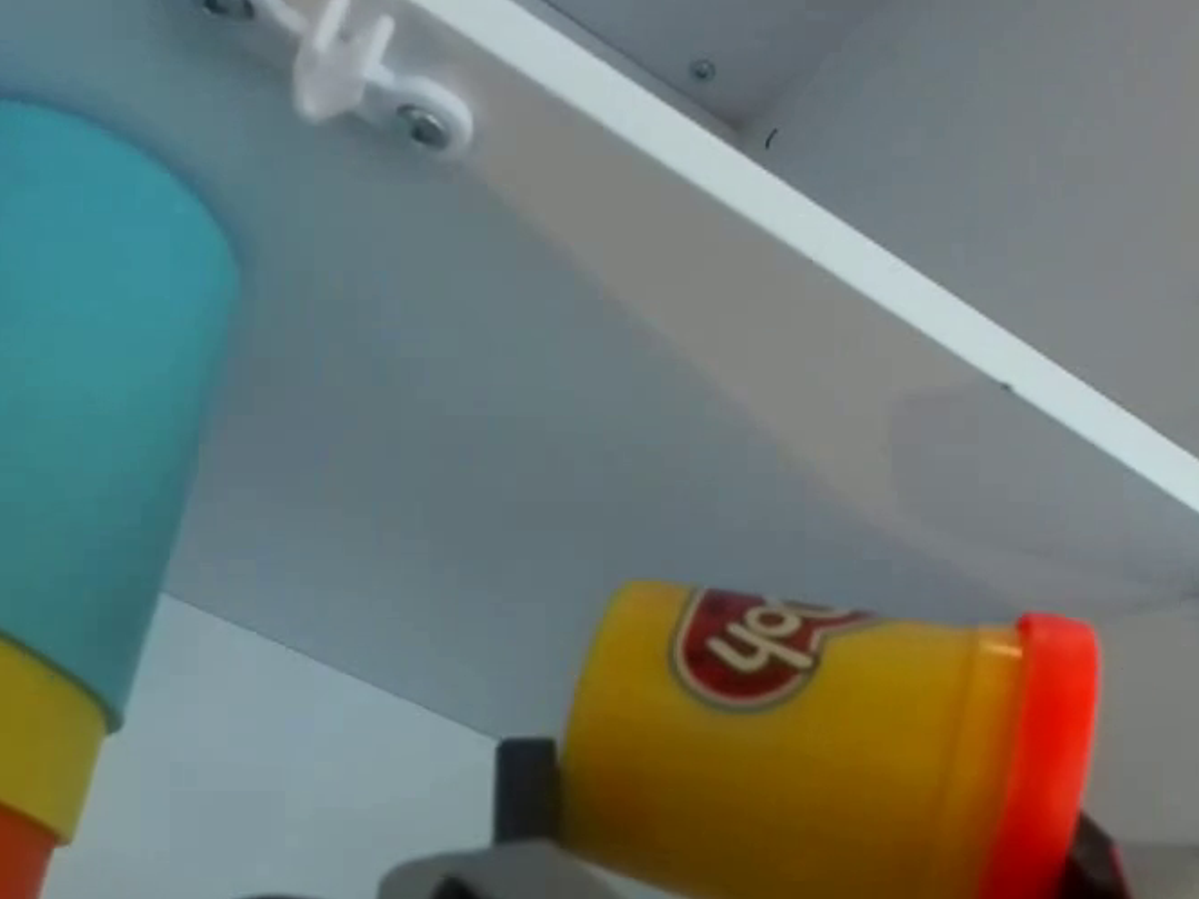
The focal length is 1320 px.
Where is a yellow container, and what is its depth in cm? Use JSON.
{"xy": [770, 777], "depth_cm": 14.5}
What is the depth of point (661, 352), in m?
0.219
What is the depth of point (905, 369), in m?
0.206
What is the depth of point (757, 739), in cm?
14.6
